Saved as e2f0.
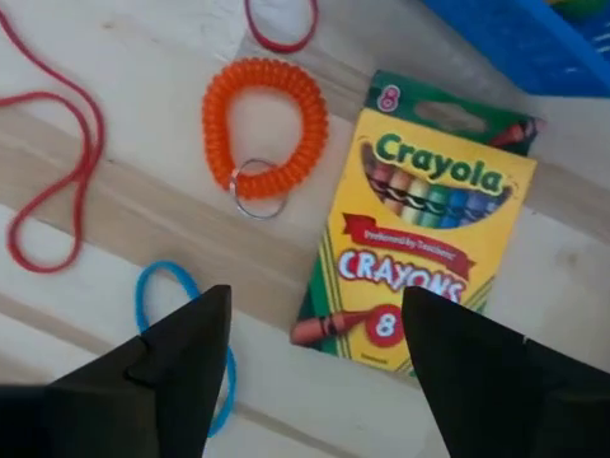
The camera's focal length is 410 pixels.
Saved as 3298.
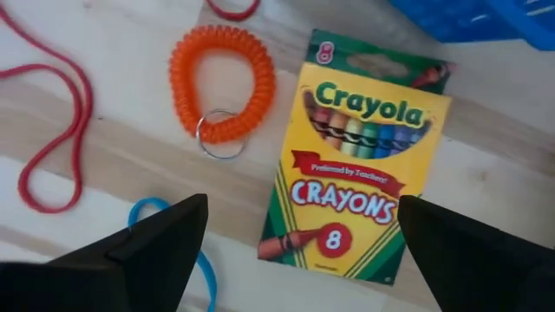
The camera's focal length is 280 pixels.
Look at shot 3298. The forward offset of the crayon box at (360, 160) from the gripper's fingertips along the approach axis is 3 centimetres.
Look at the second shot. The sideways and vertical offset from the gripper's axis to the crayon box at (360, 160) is 3 centimetres to the right and 1 centimetre up.
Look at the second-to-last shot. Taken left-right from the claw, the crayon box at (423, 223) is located 5 centimetres to the right.
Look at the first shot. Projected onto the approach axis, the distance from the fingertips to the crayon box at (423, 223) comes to 6 centimetres.
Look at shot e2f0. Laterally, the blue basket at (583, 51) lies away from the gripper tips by 7 centimetres to the right.
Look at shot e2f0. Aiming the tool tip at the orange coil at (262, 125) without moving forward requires 2 centimetres to the left and 4 centimetres up.
